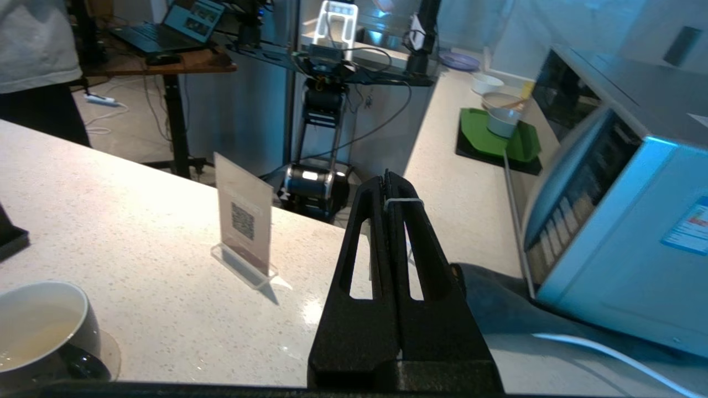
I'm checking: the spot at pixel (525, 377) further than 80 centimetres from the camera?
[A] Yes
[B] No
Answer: B
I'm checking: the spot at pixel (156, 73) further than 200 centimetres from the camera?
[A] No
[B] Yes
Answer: A
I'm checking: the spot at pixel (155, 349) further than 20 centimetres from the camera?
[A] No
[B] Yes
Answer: B
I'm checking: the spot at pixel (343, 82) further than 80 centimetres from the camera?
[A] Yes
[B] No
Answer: A
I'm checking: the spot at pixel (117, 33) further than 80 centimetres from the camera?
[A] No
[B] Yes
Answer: B
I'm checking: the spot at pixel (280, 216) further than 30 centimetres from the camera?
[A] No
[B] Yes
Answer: B
